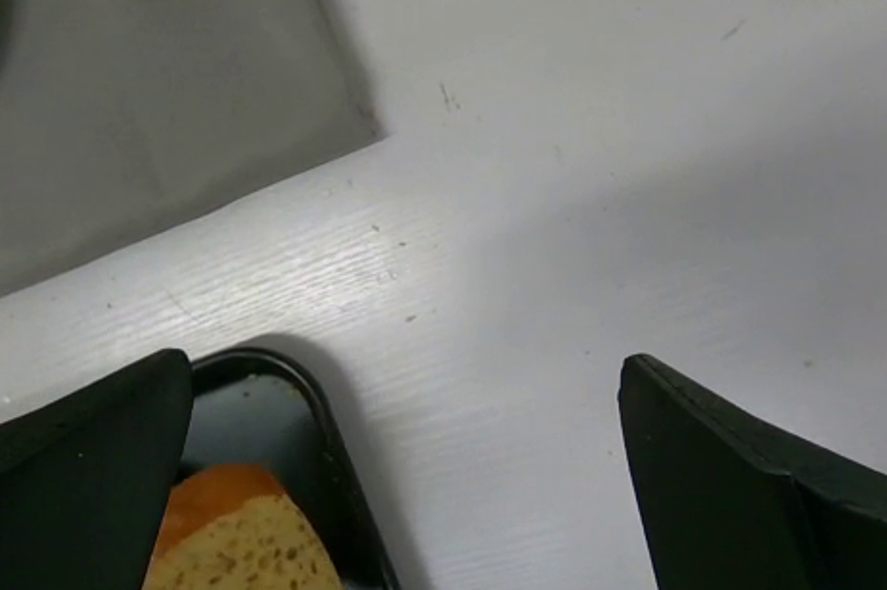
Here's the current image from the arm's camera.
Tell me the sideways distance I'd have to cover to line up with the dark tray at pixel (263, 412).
7.3 centimeters to the left
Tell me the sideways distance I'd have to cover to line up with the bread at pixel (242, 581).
7.3 centimeters to the left
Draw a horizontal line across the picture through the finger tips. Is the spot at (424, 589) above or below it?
below
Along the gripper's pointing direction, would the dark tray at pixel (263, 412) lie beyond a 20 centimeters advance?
nope
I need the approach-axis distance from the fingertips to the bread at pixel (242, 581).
2.2 centimeters
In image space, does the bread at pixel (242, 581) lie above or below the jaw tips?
below
